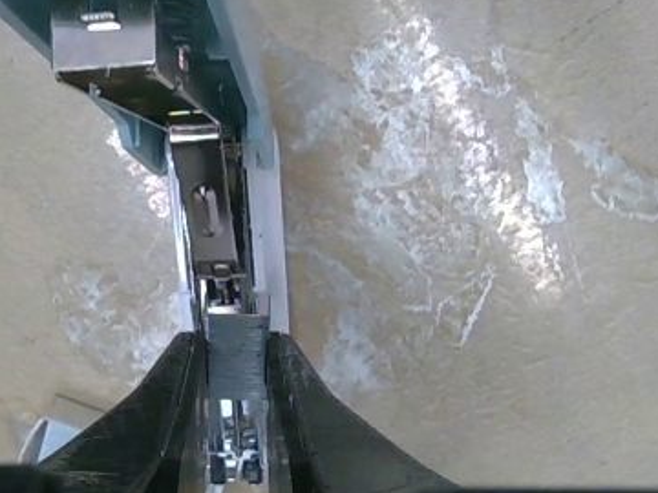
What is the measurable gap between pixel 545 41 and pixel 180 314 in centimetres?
12.1

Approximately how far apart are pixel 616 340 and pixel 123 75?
0.550ft

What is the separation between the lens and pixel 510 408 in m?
0.22

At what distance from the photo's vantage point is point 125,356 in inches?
8.23

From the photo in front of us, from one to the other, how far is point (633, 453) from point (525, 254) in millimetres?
71

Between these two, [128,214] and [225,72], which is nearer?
[225,72]

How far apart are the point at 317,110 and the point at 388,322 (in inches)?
2.48

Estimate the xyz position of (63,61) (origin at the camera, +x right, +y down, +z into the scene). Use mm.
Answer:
(-32, -22, 84)

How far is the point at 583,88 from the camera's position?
0.19 m

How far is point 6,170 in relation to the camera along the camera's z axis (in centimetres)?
19.2

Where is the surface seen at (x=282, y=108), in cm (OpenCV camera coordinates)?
(-1.3, -3.6, 18.9)

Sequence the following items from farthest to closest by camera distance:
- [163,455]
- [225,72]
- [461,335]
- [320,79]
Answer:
[461,335], [320,79], [225,72], [163,455]

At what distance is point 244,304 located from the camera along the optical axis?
0.16 m

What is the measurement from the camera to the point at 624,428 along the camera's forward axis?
0.715ft

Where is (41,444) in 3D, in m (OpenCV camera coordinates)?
(-0.085, 0.059, 0.204)

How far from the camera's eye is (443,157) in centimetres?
19.4

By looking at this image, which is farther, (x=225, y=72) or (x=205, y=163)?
(x=205, y=163)

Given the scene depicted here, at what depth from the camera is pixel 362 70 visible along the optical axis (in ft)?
0.61

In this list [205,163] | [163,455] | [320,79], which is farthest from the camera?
[320,79]

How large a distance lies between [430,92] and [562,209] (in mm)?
47

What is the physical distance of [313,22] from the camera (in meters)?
0.18
